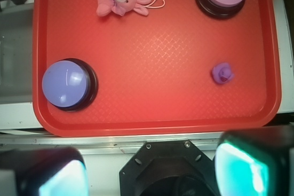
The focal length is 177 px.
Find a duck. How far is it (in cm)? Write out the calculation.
Pixel: (222, 73)
Endpoints: (212, 77), (231, 70)
Apparent size = √((231 - 212)² + (77 - 70)²) = 20 px
Real size ≈ 3.4 cm
Depth = focal length · real size / apparent size = 177 · 3.4 / 20 = 30.1 cm
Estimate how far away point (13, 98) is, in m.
0.325
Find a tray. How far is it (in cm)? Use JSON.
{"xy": [151, 45], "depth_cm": 32.1}
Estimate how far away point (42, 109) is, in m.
0.304
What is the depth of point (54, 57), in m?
0.318
